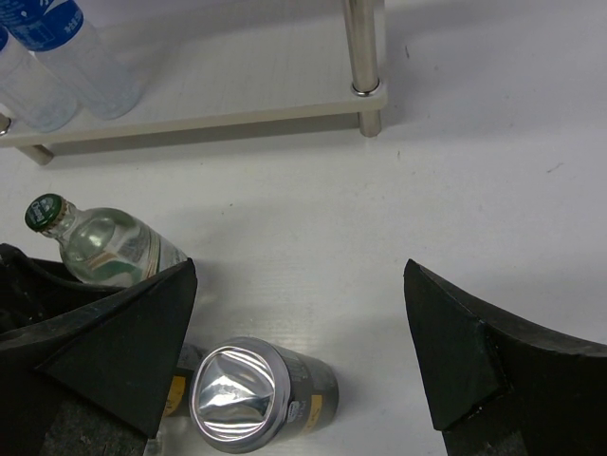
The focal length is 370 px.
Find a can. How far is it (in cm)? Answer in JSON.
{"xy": [260, 393], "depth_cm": 18.3}
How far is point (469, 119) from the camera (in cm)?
40.6
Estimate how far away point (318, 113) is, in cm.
38.1
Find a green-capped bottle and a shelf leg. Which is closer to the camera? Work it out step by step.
Green-capped bottle: pixel (108, 247), depth ≈ 27.5 cm
Shelf leg: pixel (363, 52), depth ≈ 32.6 cm
Comparison: 27.5 < 32.6
Closer to the camera: green-capped bottle
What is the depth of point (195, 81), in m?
0.430
